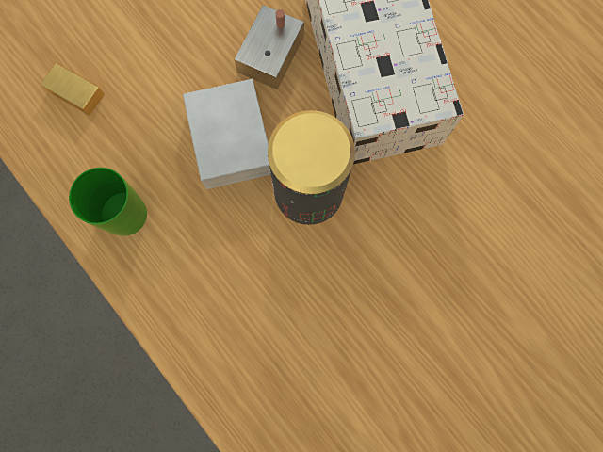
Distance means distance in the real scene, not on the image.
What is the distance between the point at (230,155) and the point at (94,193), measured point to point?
126 mm.
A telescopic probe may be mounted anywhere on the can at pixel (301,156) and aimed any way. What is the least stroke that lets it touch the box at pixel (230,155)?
5 mm.
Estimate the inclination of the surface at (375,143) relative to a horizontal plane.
90°.
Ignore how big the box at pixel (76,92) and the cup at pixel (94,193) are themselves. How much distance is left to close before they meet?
86 mm.
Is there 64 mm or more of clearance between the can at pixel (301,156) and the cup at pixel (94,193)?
Yep.
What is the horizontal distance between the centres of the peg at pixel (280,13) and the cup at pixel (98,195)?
235 mm.
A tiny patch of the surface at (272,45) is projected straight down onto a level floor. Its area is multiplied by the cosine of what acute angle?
1°.
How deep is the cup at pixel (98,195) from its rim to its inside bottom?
67 mm.
